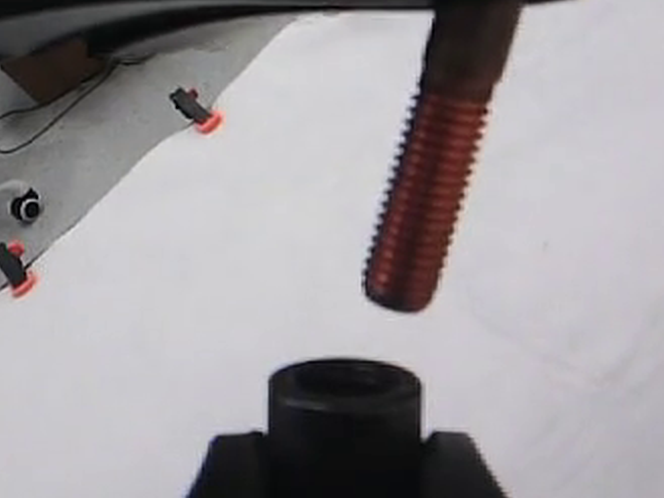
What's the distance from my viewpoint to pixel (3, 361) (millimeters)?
About 614 millimeters.
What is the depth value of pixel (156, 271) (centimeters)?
About 59.8 centimeters.
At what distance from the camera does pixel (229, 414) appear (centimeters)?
About 49.8 centimeters.
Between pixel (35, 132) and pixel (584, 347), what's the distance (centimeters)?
About 207.7 centimeters.
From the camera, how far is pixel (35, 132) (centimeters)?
About 231.8 centimeters.
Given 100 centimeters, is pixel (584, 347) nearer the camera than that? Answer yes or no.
Yes.
